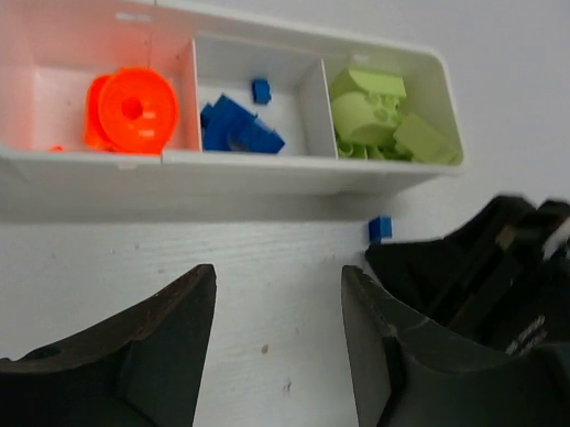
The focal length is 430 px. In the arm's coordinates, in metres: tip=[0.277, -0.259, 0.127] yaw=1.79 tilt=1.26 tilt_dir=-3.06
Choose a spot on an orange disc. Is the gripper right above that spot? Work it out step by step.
Orange disc: pixel (138, 106)
Where the gripper would land: (214, 319)
Offset right in the picture ≈ -0.058 m
Offset up in the picture ≈ 0.117 m
Picture right, in the arm's axes = (cos(yaw), sin(yaw)) = (cos(1.79), sin(1.79)) = (-0.217, 0.976)
Picture up, in the arm's axes = (-sin(yaw), cos(yaw)) = (-0.976, -0.217)
Move = offset right · picture right + offset up · picture up = -0.058 · (-0.217, 0.976) + 0.117 · (-0.976, -0.217) = (-0.102, -0.082) m
Target = tip + move = (0.277, -0.259) + (-0.102, -0.082) = (0.175, -0.341) m
Length of the move = √((-0.102)² + (-0.082)²) = 0.131 m
Lined up (within 0.02 m)? 0.131 ≥ 0.02, so no
